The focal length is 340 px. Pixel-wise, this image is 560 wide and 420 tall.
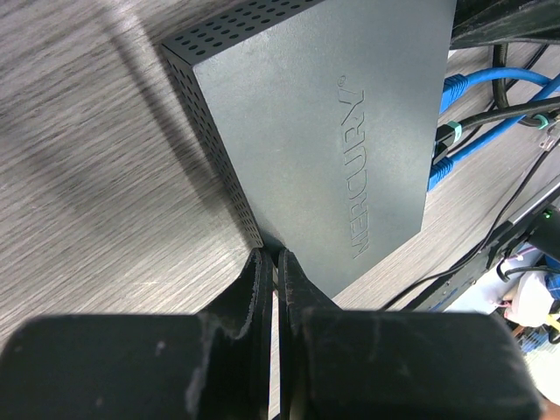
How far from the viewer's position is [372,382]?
3.0 centimetres

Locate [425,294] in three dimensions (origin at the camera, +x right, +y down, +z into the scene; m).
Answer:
(0.183, 0.104, 0.432)

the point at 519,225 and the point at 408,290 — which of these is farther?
the point at 519,225

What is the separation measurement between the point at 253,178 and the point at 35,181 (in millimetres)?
65

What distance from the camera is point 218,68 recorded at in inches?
3.43

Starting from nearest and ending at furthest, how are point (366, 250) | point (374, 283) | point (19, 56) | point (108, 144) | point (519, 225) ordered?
point (19, 56)
point (108, 144)
point (366, 250)
point (374, 283)
point (519, 225)

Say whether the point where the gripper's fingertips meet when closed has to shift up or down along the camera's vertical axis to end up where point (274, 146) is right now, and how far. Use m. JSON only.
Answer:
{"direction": "up", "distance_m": 0.039}

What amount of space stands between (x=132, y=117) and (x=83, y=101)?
14 millimetres

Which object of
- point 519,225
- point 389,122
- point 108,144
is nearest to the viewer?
point 108,144

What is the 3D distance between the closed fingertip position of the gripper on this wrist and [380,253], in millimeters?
81

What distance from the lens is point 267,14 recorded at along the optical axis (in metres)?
0.094

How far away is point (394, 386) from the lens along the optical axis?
1.19 inches

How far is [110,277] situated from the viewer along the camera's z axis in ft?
0.448

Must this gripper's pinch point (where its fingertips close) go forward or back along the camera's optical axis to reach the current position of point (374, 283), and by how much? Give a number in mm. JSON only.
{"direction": "forward", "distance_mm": 158}

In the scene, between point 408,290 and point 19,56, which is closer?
point 19,56

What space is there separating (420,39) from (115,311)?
162mm

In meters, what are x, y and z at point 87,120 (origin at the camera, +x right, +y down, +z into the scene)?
(-0.056, -0.027, 0.099)

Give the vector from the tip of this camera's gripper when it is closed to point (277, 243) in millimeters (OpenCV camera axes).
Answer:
(2, -5, -7)

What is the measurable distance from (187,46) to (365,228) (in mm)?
121

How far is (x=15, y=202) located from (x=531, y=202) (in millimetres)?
569

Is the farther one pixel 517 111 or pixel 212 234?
pixel 517 111

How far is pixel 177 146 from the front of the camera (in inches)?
4.72

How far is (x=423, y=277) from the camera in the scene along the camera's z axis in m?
0.386

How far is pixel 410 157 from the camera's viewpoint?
6.33 inches

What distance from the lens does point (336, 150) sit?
0.426 ft

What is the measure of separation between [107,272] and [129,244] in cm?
1.5

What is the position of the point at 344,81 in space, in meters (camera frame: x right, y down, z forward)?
(0.021, -0.043, 0.113)
